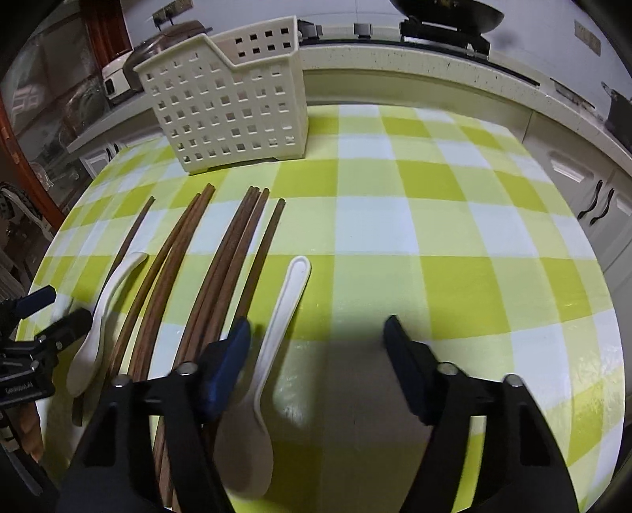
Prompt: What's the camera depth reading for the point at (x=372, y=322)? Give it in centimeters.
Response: About 13.0 centimeters

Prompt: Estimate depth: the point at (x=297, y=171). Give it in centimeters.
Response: About 21.7 centimeters

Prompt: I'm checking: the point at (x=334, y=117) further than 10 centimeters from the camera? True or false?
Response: True

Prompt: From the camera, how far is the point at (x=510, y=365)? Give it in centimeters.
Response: About 10.1 centimeters

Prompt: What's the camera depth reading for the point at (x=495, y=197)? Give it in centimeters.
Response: About 17.7 centimeters

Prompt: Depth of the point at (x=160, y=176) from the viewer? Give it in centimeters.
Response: About 25.9 centimeters

